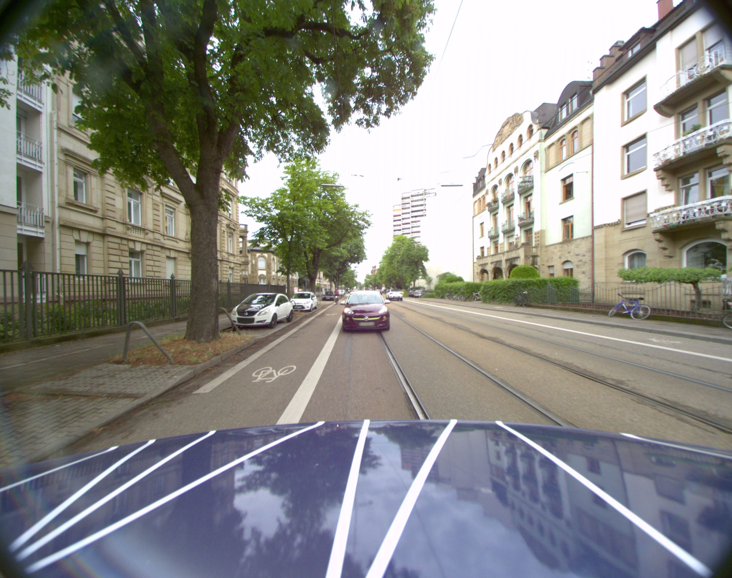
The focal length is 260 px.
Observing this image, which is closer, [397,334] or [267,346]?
[267,346]

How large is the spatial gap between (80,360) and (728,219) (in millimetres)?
24142

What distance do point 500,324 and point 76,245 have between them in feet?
69.9

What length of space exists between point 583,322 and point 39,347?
60.6ft

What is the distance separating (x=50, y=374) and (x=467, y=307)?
71.5 feet

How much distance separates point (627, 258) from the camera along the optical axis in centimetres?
1722

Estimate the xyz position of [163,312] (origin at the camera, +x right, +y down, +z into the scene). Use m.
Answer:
(-9.14, 0.93, 11.50)

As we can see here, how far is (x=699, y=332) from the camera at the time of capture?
327 inches

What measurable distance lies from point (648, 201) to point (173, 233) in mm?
32725

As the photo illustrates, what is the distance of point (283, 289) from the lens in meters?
28.7

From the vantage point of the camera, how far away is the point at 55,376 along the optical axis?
490 cm

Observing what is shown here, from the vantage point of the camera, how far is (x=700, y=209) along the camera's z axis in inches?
510

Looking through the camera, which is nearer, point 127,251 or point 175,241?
point 127,251

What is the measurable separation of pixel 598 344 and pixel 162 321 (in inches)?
623

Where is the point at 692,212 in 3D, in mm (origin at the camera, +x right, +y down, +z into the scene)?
(15724, -3813, 12421)

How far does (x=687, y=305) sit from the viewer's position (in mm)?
13535

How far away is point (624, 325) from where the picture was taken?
33.4 feet

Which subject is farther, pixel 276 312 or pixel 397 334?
pixel 276 312

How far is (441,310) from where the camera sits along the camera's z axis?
18.6 meters

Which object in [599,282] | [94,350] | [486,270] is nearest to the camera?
[94,350]

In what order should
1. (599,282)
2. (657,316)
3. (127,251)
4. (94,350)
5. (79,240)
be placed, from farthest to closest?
(599,282) > (127,251) > (79,240) > (657,316) > (94,350)

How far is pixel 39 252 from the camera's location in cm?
1164

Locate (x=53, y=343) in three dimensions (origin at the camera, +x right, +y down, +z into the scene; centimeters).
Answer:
(-845, 139, 691)
